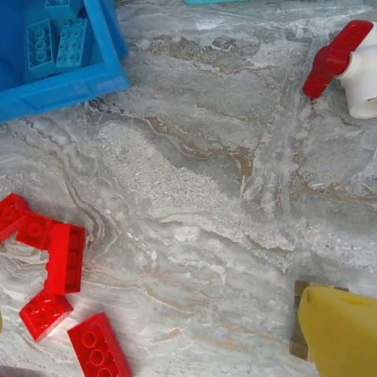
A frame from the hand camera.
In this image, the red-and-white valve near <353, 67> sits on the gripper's right.
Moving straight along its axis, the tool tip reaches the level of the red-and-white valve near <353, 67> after 20.4 centimeters.
